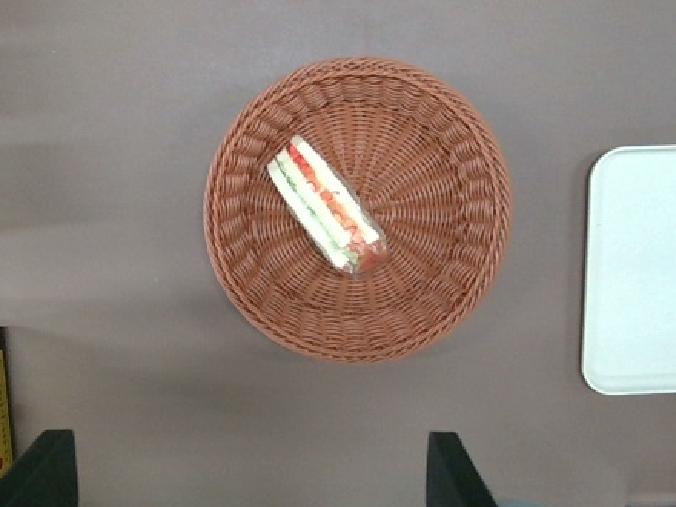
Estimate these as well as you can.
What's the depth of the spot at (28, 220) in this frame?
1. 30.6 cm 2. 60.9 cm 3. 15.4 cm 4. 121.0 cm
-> 2
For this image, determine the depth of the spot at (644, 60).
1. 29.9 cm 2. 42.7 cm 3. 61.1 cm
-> 3
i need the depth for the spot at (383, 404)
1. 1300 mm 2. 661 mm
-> 2
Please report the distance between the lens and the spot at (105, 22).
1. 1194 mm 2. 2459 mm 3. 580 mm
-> 3
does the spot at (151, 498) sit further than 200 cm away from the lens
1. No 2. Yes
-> 1
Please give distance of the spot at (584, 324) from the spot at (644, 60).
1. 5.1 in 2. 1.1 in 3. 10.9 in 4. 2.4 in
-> 3
